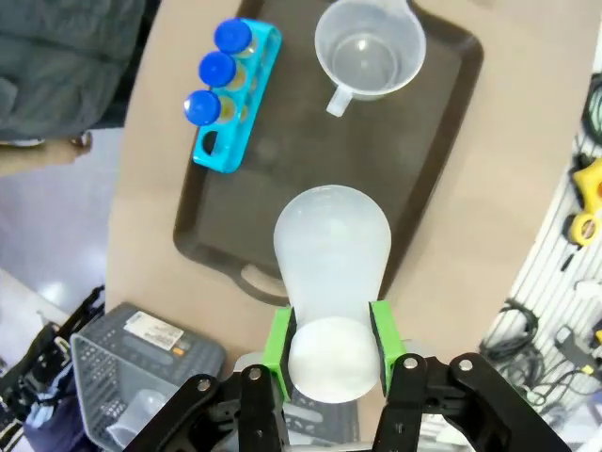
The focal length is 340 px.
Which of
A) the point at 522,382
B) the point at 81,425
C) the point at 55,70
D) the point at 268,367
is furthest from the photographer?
the point at 81,425

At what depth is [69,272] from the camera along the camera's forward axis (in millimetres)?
1669

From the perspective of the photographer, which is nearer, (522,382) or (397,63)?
(397,63)

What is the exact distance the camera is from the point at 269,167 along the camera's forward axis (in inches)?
16.26

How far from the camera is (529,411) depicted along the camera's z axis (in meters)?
0.07

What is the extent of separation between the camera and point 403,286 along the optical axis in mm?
444

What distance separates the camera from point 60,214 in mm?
1550

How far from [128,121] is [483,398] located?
49.7 cm

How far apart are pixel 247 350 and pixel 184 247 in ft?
0.64

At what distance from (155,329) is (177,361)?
0.244 ft

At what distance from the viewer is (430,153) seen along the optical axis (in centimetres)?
38.1

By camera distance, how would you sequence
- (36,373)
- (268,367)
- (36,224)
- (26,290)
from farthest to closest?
(26,290) → (36,224) → (36,373) → (268,367)

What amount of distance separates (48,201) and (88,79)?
5.134 ft

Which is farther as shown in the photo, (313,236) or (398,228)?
(398,228)

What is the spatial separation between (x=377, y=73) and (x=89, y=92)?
441mm

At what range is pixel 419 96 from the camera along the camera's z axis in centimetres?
36.6

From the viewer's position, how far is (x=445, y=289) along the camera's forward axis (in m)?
0.44

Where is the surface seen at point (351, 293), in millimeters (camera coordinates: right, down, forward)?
(22, 28, 152)

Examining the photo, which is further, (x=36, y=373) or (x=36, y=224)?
(x=36, y=224)

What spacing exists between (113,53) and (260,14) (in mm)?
268

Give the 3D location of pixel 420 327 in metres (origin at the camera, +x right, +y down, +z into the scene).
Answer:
(0.170, 0.138, 0.460)

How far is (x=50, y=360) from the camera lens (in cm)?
98.7

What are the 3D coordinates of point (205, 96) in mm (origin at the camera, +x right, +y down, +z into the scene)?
(-89, -123, 287)
